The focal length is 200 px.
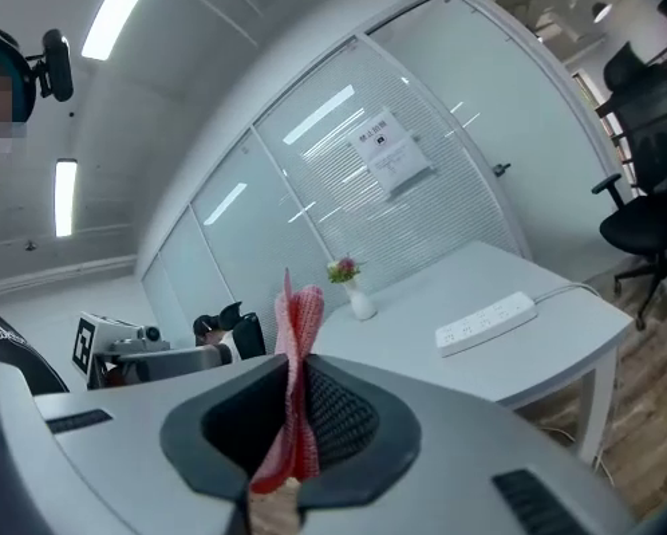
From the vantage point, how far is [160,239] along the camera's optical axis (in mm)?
2251

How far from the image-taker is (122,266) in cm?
252.3

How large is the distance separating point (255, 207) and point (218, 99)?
4.402ft

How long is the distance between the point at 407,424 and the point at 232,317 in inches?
60.62

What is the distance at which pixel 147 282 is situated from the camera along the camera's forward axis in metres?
2.681

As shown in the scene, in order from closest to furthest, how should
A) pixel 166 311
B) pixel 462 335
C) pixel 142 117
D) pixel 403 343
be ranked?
pixel 462 335 < pixel 403 343 < pixel 142 117 < pixel 166 311

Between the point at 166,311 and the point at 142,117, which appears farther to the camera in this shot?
the point at 166,311

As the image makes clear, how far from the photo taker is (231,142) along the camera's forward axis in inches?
61.23

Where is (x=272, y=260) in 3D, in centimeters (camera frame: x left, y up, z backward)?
(52.0, 5.6, -167.2)

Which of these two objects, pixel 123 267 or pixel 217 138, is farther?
pixel 123 267

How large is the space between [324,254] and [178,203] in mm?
2002

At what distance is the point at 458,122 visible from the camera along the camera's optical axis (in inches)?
40.93

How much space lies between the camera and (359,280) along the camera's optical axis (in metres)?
1.437

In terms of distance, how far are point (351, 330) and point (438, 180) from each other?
3.382 ft

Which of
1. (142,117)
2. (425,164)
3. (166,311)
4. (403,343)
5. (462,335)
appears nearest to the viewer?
(462,335)

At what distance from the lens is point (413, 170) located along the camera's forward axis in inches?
46.74

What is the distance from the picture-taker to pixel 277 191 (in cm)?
152.5

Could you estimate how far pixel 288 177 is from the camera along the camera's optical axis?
1467 millimetres

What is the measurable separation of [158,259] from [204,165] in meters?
1.769

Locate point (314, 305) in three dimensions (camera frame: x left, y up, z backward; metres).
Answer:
(0.010, -0.020, -0.108)

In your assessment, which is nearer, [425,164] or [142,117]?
[425,164]

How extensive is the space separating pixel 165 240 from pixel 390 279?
288.4 centimetres

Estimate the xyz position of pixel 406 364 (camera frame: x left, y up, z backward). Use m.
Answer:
(-0.190, -0.244, -0.491)
